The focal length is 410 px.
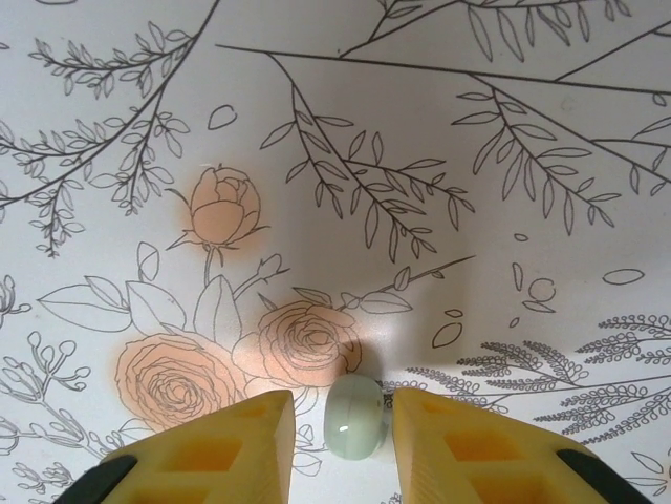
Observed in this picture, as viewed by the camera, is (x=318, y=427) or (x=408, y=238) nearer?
(x=408, y=238)

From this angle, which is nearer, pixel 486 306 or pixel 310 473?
pixel 486 306

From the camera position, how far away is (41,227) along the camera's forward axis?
9.9 centimetres

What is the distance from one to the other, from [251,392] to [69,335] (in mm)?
52

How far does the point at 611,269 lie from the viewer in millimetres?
87

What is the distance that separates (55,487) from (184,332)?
8.7 centimetres

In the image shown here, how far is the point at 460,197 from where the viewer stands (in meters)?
0.09

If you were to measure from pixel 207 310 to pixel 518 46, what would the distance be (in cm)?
8.9

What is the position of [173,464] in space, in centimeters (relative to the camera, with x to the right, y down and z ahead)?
(-2.6, 3.3, 6.4)

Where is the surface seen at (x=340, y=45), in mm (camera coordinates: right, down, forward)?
(0, -39, 77)

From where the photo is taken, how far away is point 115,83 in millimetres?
84

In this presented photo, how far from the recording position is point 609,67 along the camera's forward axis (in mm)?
73

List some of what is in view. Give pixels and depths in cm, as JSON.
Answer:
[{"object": "small pale green earbud", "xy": [354, 417], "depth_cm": 9.4}]

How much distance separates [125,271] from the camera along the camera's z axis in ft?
0.33

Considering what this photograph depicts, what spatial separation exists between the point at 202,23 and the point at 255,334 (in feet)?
0.23

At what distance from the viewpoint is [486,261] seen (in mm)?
90

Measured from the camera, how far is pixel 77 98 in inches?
3.40
